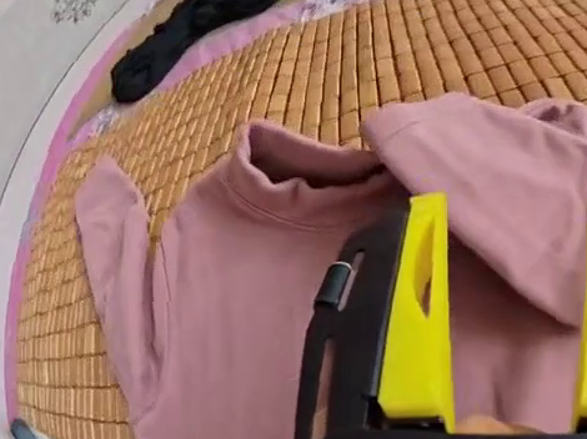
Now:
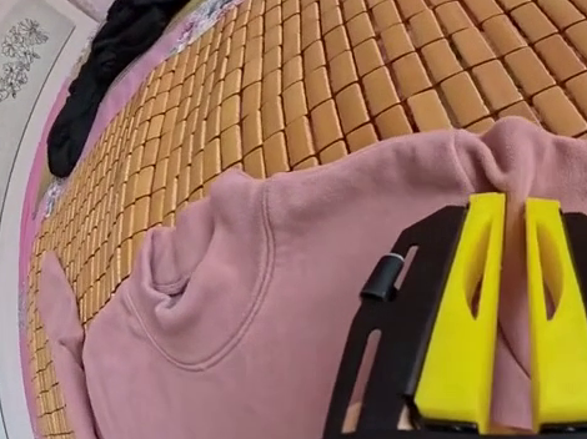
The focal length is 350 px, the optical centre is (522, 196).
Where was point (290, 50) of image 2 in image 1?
[437, 39]
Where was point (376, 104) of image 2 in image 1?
[520, 80]
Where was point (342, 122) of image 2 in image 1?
[495, 86]
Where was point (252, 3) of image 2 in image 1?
[385, 1]
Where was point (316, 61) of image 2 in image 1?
[465, 49]
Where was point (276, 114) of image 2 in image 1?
[433, 74]
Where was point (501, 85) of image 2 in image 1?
out of view
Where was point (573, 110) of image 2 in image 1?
out of view
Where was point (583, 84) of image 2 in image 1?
out of view
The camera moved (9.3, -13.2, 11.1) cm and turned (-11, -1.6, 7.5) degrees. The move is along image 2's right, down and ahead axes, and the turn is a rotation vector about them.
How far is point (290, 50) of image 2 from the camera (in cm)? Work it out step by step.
In image 1: (437, 39)
Lens distortion: too large to triangulate
Depth ~ 28.3 cm
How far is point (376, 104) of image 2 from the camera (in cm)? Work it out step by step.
In image 1: (520, 80)
Lens distortion: too large to triangulate
Depth ~ 23.8 cm
